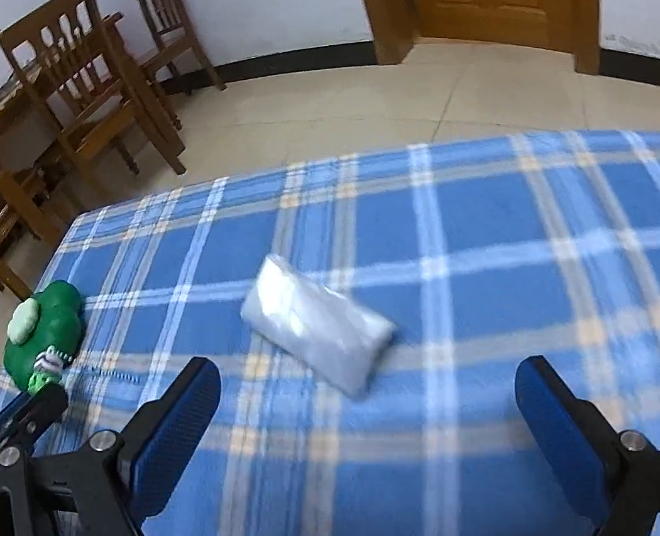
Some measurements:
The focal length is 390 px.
| camera range to pixel x=444, y=131 | 115.4 cm. |
| spatial distance pixel x=444, y=131 to pixel x=520, y=59 | 65.1 cm. |
| pixel x=138, y=454 depth | 6.9 cm. |
| camera-to-pixel x=187, y=48 distance | 172.6 cm. |
| estimated depth of pixel x=464, y=186 | 20.9 cm. |
